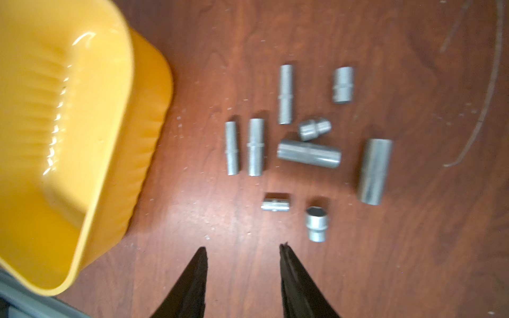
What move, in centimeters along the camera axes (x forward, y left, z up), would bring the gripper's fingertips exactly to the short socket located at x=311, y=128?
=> (4.5, -5.0, 7.1)
